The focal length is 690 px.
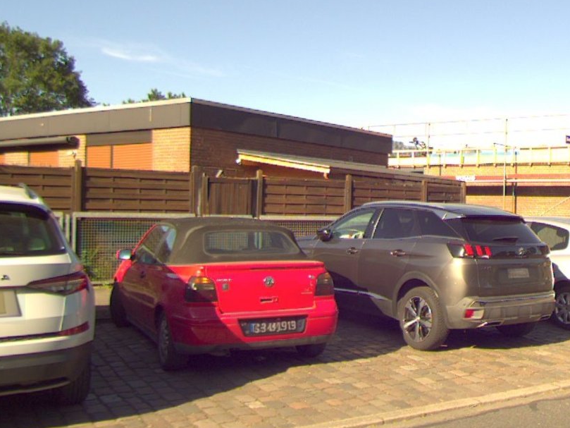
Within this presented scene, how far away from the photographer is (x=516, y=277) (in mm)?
7601

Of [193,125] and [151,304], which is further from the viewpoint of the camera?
[193,125]

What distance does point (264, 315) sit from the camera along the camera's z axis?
21.5 ft

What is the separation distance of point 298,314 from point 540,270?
3.06 metres

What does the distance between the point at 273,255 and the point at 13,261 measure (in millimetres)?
2473

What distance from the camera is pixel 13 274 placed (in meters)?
4.90

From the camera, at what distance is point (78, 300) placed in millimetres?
5184

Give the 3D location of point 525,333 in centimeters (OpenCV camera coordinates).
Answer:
(302, 145, 839)

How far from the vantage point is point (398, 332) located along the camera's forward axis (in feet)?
27.6

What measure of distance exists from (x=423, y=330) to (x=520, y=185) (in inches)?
660

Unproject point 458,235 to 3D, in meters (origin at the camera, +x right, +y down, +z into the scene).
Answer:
(1.88, 0.22, 7.36)

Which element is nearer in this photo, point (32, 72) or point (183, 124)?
point (183, 124)

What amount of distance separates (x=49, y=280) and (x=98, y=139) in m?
13.0

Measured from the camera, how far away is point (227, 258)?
21.4ft

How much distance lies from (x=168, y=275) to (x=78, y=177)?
574cm

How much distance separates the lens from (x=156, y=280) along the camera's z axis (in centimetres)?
702

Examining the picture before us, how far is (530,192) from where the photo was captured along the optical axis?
22773 millimetres

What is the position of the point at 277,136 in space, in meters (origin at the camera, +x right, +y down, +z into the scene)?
(-0.13, -1.84, 17.51)

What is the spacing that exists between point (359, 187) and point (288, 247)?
722cm

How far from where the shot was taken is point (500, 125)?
22.5 metres

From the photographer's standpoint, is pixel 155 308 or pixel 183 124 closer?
pixel 155 308

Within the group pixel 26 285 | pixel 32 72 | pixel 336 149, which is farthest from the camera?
pixel 32 72

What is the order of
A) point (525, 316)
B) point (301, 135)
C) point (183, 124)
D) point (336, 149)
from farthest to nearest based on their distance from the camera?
point (336, 149)
point (301, 135)
point (183, 124)
point (525, 316)
